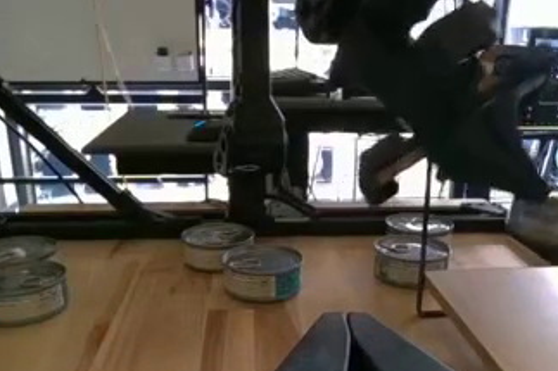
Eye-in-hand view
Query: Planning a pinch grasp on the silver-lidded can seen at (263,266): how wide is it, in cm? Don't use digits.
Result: Eight centimetres.
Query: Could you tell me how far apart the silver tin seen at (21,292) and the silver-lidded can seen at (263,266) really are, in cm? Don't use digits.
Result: Twenty-three centimetres.
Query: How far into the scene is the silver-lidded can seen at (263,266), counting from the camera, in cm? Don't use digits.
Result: Fifty-eight centimetres.
